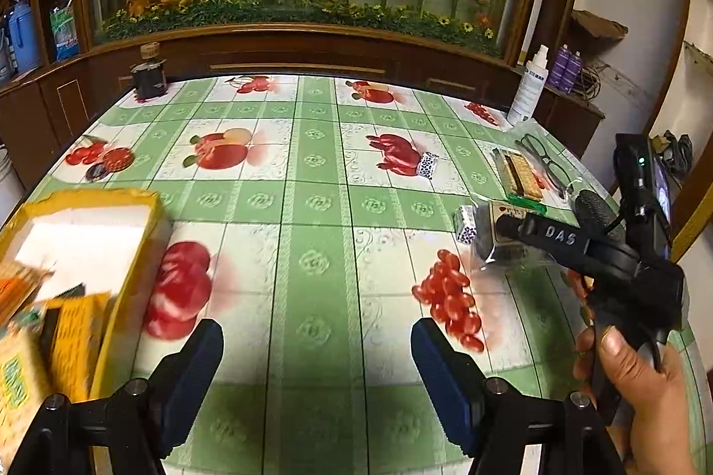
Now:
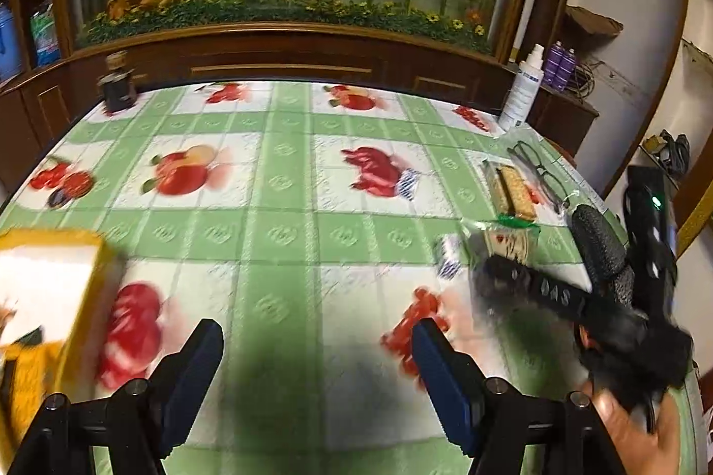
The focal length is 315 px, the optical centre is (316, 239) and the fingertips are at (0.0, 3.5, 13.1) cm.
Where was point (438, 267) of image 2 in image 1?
[457, 233]
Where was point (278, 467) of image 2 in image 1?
[322, 402]
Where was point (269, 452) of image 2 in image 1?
[313, 388]
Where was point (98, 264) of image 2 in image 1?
[152, 220]
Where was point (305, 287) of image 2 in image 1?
[343, 245]
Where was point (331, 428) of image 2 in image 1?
[369, 366]
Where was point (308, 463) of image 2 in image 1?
[350, 398]
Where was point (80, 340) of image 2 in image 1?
[132, 289]
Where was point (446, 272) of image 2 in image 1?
[464, 236]
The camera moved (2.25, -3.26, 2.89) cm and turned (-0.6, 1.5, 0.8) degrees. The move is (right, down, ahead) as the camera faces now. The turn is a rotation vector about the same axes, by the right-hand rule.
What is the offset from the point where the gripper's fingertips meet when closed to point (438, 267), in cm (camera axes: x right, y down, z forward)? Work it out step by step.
Match in image 1: (457, 233)
Lens distortion: small
Without the rotation = (457, 233) rotated by (0.6, -1.5, -0.8) degrees = (447, 228)
Shift in y = 228 - 267 = -39 px
Pixels from centre = 228 - 239 = -11 px
Depth = (focal length * move down - pixels from centre * move ahead) / shift = (315 * (-3.26) - (-11) * 2.89) / (-39) = (-1026.9 - (-31.79)) / (-39) = -995.11 / (-39) = 25.5 cm
Right of the camera: about 10.6 cm
Down from the camera: about 2.4 cm
Offset = (right, down, depth) - fingertips = (10.6, 2.4, 25.5) - (0.0, 3.5, 13.1) = (10.6, -1.1, 12.4) cm
Would the fingertips close on that exact spot? no
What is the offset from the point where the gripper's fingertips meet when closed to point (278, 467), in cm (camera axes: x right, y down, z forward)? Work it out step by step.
Match in image 1: (322, 402)
Lens distortion: too large to triangulate
Depth by eye: about 14.3 cm
Right of the camera: about -2.1 cm
Down from the camera: about 12.9 cm
Offset = (right, down, depth) - fingertips = (-2.1, 12.9, 14.3) - (0.0, 3.5, 13.1) = (-2.1, 9.4, 1.2) cm
Would the fingertips close on that exact spot? no
